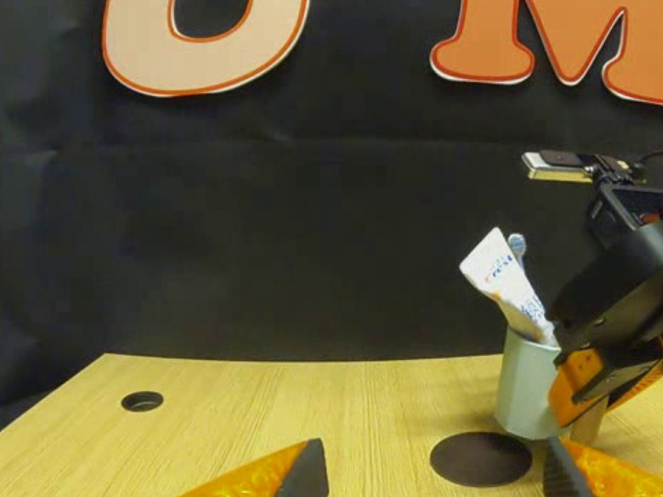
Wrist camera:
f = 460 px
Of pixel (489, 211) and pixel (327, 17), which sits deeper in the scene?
Pixel (489, 211)
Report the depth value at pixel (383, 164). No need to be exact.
515mm
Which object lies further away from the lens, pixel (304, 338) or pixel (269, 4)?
Pixel (304, 338)
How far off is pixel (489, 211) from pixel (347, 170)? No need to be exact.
183mm
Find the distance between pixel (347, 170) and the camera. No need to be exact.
520mm
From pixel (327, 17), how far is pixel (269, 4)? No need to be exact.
72mm
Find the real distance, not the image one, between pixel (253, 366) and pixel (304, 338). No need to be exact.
89mm
